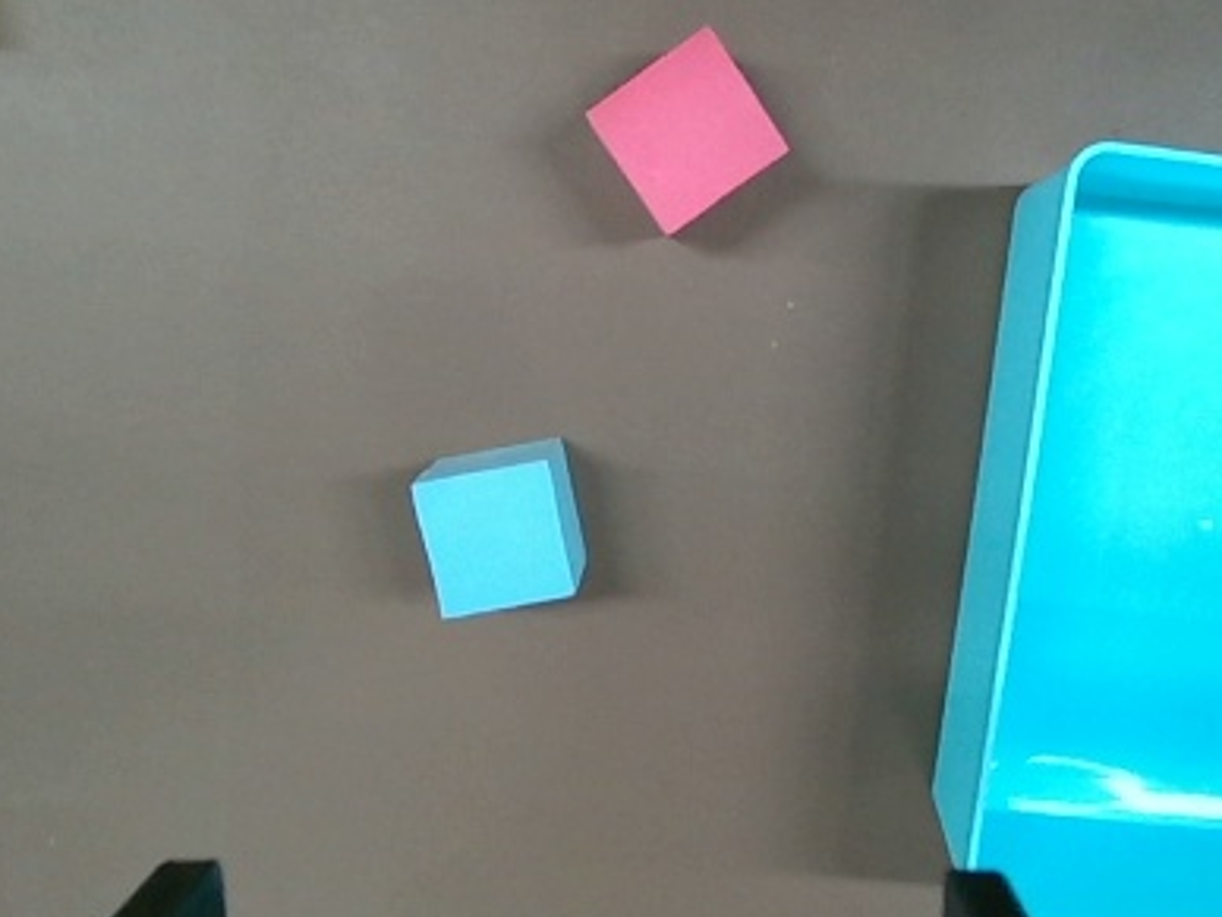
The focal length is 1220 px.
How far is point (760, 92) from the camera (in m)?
0.542
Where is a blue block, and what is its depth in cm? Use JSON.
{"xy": [496, 512], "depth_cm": 50.5}
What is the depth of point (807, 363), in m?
0.562
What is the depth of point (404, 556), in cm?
57.4
